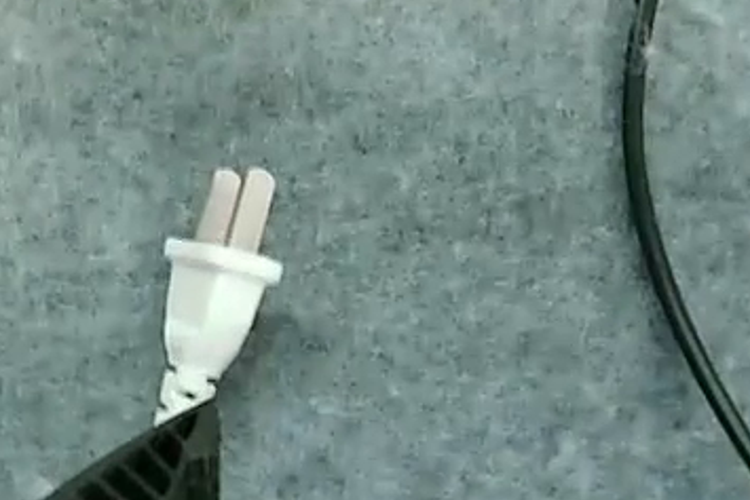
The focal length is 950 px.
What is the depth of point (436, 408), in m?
0.175
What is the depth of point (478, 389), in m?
0.174
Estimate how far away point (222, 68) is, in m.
0.193
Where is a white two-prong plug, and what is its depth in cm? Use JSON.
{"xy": [220, 277], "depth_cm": 16.8}
